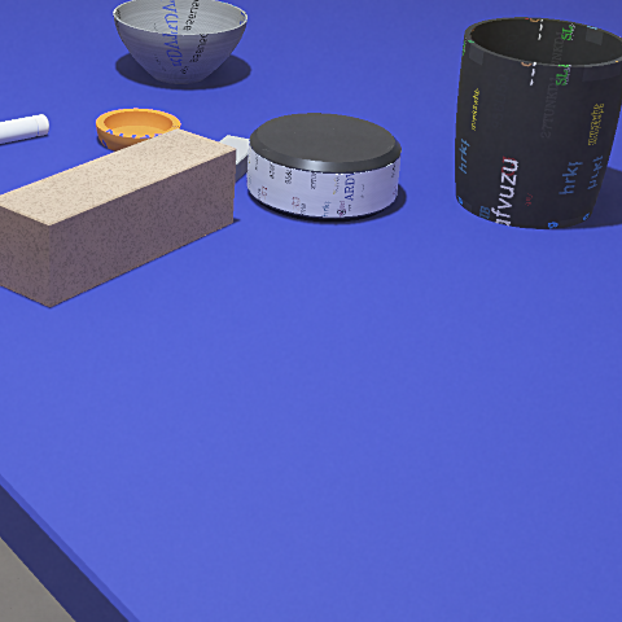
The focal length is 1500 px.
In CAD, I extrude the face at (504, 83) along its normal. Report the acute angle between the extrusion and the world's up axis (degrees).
89°
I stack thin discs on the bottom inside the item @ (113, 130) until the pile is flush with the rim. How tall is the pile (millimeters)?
9 millimeters
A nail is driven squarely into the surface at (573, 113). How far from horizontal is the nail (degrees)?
1°
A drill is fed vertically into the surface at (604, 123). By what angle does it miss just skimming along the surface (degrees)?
2°
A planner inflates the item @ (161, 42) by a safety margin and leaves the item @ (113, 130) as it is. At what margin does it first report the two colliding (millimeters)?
64 millimeters
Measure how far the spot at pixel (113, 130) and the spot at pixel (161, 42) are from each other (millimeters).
87 millimeters
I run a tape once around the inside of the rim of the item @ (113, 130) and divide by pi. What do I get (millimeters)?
42 millimeters
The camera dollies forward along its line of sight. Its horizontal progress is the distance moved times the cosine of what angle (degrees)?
27°
